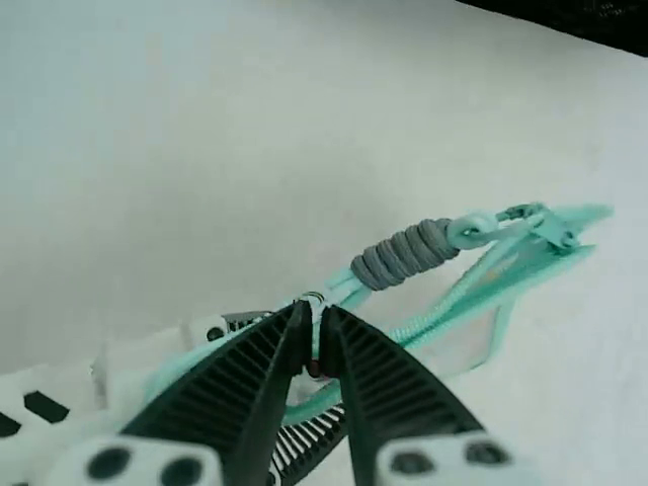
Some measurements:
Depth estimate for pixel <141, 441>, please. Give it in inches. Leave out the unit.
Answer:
3
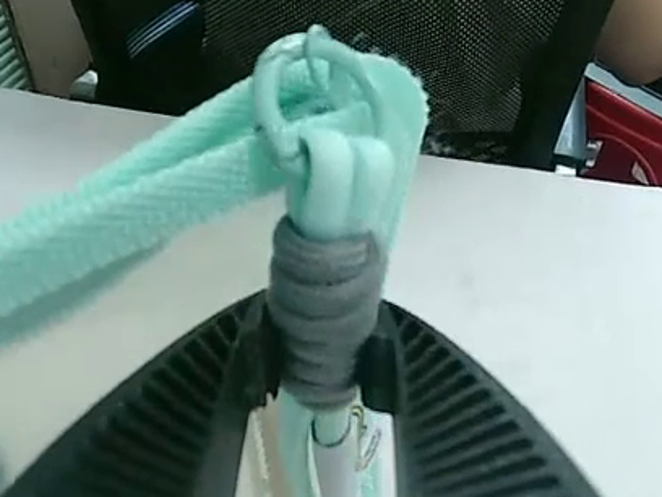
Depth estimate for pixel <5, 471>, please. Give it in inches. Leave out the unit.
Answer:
12
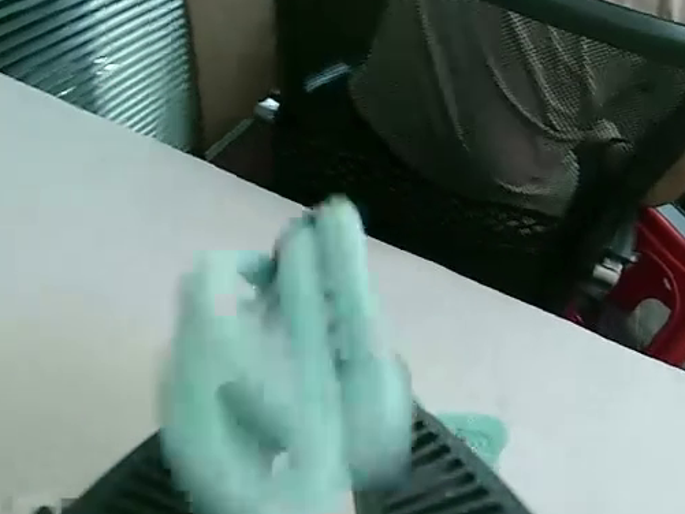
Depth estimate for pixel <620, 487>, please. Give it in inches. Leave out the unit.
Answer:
17
